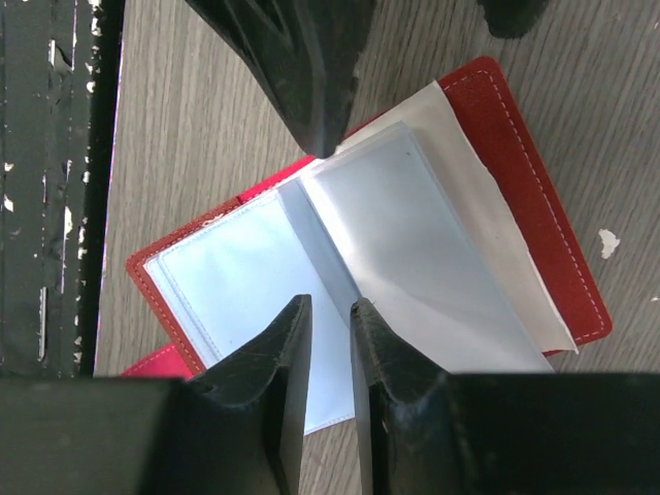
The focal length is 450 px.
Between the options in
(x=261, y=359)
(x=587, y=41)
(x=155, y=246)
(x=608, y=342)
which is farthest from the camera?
(x=155, y=246)

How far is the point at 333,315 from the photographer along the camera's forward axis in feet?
0.567

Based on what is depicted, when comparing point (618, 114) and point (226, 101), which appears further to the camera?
point (226, 101)

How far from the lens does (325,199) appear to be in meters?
0.161

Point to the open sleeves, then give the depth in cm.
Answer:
(328,304), 17.2 cm

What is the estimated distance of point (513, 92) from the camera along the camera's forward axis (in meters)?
0.148

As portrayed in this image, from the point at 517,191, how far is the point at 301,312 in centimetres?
8.0

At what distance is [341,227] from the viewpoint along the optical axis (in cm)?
16.2

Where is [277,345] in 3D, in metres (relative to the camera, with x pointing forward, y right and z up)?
(0.098, -0.011, -0.022)

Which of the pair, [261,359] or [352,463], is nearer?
[261,359]

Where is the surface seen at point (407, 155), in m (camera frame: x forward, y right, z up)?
(0.146, 0.026, 0.030)

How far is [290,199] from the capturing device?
0.539 ft

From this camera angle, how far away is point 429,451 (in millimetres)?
42

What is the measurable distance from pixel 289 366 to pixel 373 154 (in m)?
0.086

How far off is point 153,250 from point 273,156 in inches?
2.50

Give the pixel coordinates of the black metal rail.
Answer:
(20, 205)

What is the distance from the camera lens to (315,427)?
0.637 ft

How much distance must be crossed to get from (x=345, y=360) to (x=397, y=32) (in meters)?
0.122

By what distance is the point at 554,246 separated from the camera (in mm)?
146
